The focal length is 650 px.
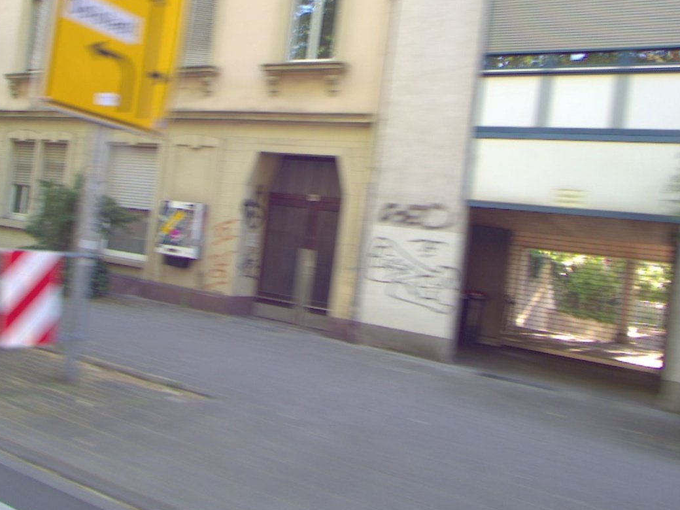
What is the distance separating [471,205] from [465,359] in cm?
263

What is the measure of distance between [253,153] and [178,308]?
3.11m

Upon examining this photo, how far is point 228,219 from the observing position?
11.9m

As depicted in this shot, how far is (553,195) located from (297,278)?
4746 millimetres

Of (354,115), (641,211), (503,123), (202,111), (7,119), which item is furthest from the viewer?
(7,119)

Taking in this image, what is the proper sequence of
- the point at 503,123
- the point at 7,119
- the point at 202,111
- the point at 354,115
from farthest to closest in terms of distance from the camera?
1. the point at 7,119
2. the point at 202,111
3. the point at 354,115
4. the point at 503,123

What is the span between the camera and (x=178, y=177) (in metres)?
12.5

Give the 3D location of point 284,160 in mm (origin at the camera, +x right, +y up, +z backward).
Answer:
(-1097, 1754, -12418)

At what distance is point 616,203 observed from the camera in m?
9.26

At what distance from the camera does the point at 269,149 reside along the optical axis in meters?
11.6

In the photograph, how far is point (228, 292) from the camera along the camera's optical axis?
1178cm

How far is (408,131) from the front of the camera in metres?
10.5

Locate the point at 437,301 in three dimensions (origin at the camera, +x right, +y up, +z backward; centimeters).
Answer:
(148, -68, -1018)

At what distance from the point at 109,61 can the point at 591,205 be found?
22.3ft

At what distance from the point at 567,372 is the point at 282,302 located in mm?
5067

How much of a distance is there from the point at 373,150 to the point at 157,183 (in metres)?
4.67

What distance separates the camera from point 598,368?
1279 cm

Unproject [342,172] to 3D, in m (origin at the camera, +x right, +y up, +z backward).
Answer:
(0.03, 1.33, -10.87)

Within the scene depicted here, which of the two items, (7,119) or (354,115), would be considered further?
(7,119)

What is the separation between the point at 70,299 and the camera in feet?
36.2

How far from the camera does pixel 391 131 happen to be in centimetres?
1059

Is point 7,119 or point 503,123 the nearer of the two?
point 503,123

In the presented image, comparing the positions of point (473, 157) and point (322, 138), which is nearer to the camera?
point (473, 157)
